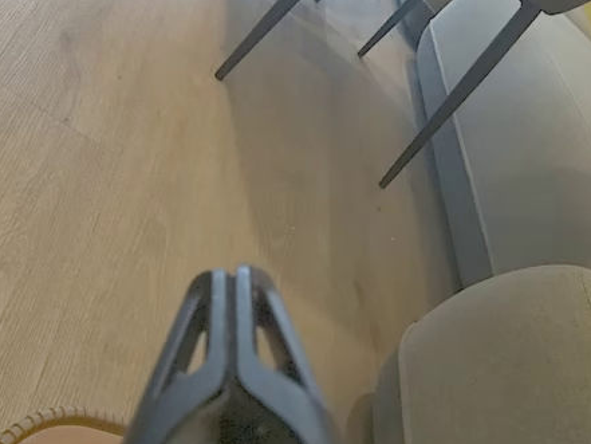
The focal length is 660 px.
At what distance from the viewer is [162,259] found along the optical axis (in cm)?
77.7

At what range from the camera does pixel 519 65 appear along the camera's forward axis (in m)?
1.38

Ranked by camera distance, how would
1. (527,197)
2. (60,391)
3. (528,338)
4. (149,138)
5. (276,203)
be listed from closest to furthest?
(60,391) < (528,338) < (149,138) < (276,203) < (527,197)

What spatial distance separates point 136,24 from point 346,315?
564 mm

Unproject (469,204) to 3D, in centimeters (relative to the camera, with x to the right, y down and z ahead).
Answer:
(33.1, -3.6, 127.8)

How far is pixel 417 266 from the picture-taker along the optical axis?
1181mm

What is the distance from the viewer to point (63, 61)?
862mm

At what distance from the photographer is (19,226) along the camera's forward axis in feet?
2.18

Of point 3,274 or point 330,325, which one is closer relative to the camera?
point 3,274

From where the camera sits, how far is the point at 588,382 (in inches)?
23.62

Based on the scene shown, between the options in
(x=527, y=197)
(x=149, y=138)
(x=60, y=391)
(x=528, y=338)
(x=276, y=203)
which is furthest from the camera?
(x=527, y=197)

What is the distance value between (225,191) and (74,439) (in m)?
0.54

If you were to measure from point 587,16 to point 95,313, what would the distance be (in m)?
2.00

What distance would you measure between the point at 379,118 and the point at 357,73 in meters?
0.14

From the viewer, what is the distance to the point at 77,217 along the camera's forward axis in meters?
0.72

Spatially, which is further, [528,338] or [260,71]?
[260,71]

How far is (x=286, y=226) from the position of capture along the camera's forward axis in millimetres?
985

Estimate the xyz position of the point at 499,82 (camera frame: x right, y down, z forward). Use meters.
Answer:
(0.425, -0.296, 1.397)

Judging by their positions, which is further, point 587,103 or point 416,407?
point 587,103

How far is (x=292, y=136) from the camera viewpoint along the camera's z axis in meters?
1.15

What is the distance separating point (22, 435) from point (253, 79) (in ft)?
2.88

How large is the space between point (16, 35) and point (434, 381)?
67.4 centimetres

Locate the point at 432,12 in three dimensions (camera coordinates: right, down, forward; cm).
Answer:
(37.7, -58.4, 182.8)
